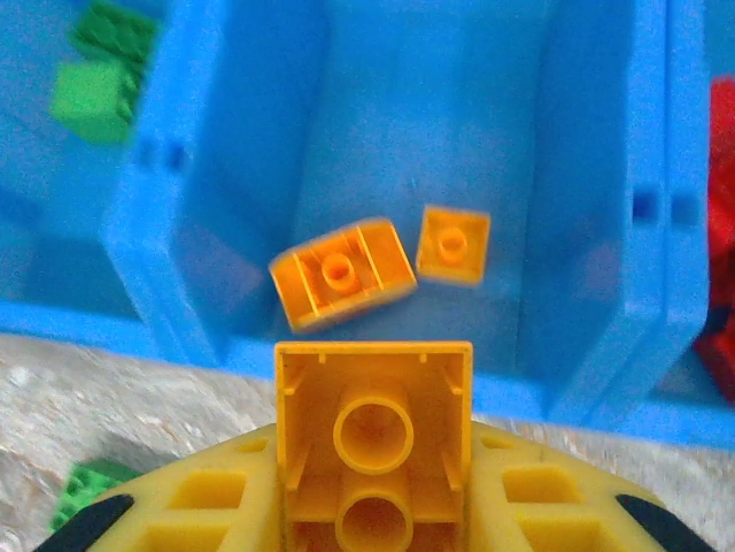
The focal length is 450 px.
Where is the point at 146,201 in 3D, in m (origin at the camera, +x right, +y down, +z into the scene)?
(-0.069, -0.023, 0.138)

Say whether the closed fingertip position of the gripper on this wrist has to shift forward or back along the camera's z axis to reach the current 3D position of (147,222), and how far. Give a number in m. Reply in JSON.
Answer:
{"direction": "forward", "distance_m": 0.043}

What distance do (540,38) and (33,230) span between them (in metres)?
0.316

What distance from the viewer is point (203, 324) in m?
0.162

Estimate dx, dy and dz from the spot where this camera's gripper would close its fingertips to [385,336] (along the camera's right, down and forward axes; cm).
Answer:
(0.7, -0.5, 13.7)

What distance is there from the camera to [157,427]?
23.5cm

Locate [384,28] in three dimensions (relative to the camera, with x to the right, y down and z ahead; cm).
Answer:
(0.9, -14.9, 26.8)

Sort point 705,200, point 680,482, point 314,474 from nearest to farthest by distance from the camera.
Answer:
1. point 314,474
2. point 705,200
3. point 680,482

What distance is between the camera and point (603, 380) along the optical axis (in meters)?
0.141

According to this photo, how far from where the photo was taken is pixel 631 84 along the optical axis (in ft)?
0.437

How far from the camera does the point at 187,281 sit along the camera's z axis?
148mm

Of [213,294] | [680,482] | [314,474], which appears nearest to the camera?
[314,474]

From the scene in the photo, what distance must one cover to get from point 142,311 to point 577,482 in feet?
0.482

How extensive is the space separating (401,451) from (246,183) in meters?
0.142

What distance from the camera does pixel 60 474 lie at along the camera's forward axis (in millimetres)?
234

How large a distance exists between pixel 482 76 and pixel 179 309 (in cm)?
21.0

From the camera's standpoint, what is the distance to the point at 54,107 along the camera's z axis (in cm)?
24.2

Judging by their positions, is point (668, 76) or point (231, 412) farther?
point (231, 412)

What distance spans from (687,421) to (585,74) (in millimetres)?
137

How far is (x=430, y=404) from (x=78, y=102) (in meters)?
0.261

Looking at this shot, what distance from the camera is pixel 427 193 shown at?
245mm

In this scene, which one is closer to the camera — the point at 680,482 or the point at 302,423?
the point at 302,423

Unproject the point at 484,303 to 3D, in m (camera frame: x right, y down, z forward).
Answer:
(0.059, 0.014, 0.230)

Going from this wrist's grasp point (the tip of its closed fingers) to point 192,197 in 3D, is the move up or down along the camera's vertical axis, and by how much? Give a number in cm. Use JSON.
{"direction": "up", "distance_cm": 6.1}

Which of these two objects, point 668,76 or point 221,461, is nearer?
point 221,461

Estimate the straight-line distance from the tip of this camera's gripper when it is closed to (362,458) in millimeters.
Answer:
23

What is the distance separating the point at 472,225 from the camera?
218mm
